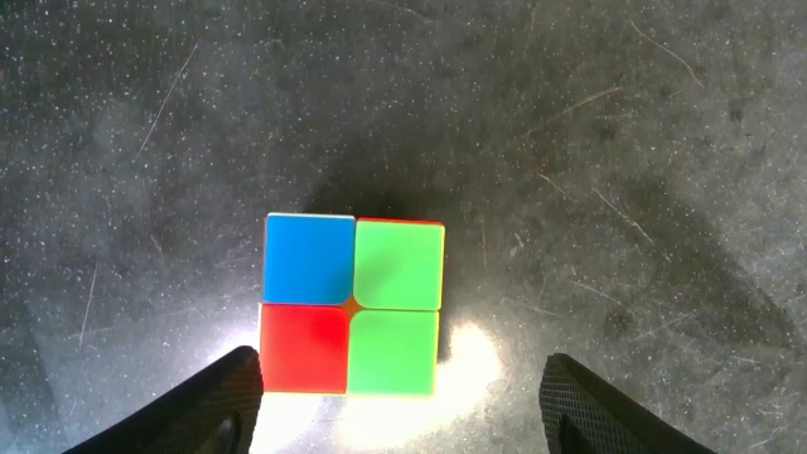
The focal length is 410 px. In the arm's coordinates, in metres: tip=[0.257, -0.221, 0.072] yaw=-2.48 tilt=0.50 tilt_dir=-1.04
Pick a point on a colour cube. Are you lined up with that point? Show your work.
Colour cube: pixel (353, 303)
Going straight down, the gripper lands at: (397, 333)
Gap right in the image ≈ -0.013 m
Gap up in the image ≈ 0.009 m
Image right, in the arm's axes = (cos(yaw), sin(yaw)) = (cos(-2.48), sin(-2.48)) = (-0.789, -0.614)
Image up, in the arm's axes = (-sin(yaw), cos(yaw)) = (0.614, -0.789)
Move = gap right * image right + gap up * image up = -0.013 * (-0.789, -0.614) + 0.009 * (0.614, -0.789) = (0.016, 0.001) m
New position = tip + move = (0.257, -0.221) + (0.016, 0.001) = (0.273, -0.220) m
Distance to move = sqrt(0.016^2 + 0.001^2) = 0.016 m
Lined up (within 0.02 m)? 0.016 < 0.02, so yes
